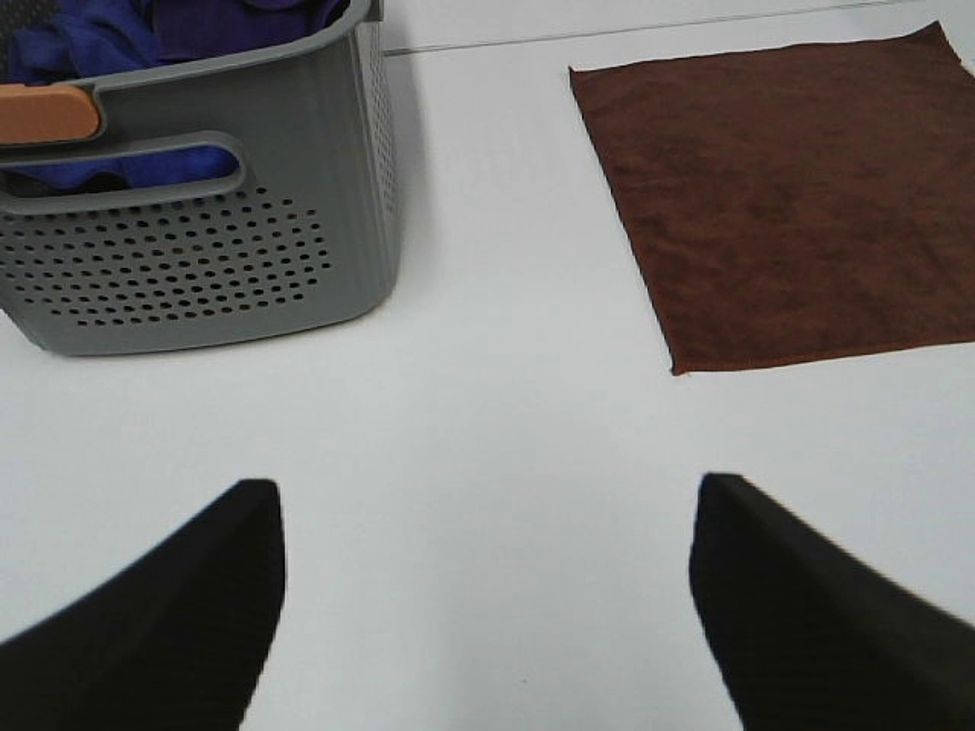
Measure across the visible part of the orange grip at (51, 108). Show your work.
Physical size ≈ 2.4 cm
Edges: (51, 86), (51, 142)
Apparent size = 142 - 86 = 56 px
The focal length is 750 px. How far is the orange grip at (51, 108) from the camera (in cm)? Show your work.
Distance from the camera = focal length × physical size / apparent size = 750 × 2.4 / 56 = 32.1 cm
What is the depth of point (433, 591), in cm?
36.9
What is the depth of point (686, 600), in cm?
36.2
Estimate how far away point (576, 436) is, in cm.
42.3
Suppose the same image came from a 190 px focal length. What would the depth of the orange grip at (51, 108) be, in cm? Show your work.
Distance from the camera = focal length × physical size / apparent size = 190 × 2.4 / 56 = 8.1 cm
